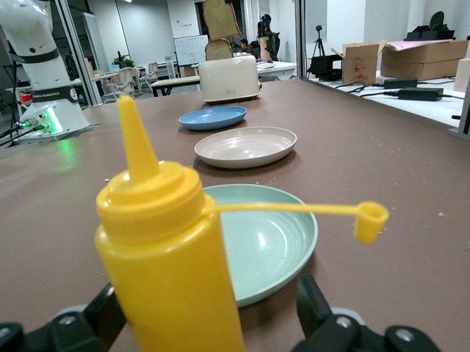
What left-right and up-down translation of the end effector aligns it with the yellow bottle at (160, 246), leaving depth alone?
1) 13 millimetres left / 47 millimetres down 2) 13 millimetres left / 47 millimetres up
2
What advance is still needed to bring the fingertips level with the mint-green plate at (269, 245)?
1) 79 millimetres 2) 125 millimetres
2
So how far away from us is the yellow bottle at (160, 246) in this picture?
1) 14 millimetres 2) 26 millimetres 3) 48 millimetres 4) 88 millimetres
4
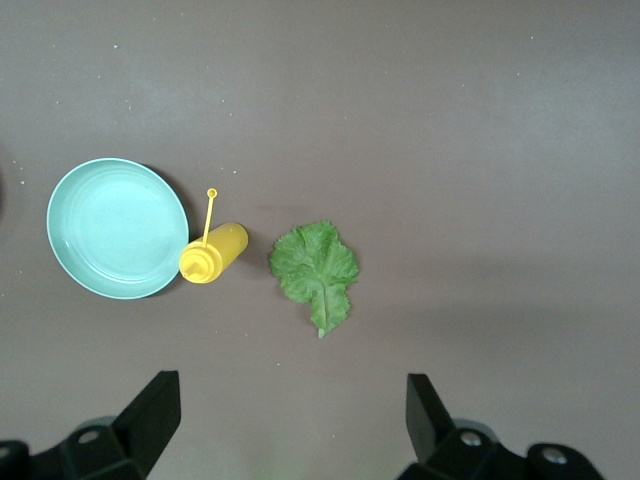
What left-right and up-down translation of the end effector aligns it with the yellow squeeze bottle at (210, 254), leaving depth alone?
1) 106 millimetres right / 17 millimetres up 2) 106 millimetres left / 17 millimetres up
2
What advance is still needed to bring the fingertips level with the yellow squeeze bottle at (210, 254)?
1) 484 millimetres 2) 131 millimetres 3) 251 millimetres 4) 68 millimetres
3
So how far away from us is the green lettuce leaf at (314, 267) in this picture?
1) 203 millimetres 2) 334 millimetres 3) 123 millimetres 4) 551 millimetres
4
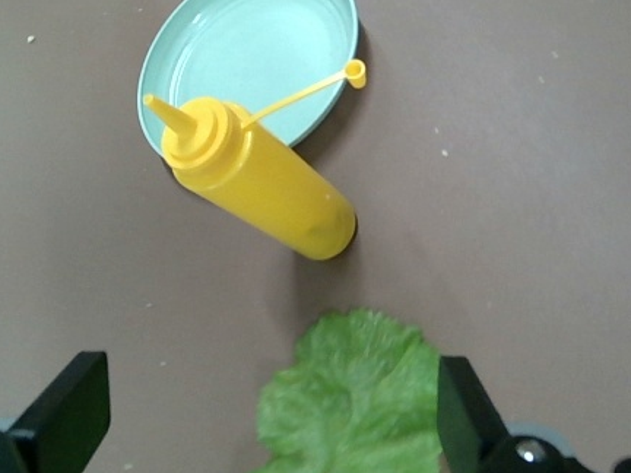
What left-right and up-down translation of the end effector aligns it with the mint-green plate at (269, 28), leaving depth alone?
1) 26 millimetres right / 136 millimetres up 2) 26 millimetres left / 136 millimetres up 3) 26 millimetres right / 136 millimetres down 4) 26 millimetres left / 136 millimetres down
2
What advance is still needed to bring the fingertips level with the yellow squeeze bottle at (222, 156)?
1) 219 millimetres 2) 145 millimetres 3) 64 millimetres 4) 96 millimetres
4
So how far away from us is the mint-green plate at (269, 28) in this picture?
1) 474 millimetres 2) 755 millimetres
1
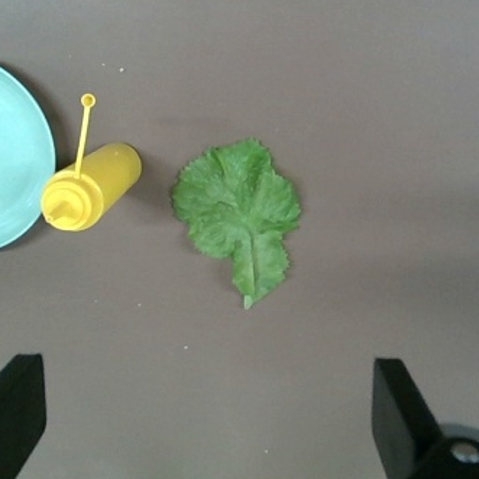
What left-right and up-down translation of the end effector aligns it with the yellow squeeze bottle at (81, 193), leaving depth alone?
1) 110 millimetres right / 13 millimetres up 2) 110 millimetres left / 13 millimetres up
2
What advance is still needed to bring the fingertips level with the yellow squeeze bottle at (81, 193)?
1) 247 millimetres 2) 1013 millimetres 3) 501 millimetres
1
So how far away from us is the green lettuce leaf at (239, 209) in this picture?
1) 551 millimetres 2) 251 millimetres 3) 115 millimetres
1
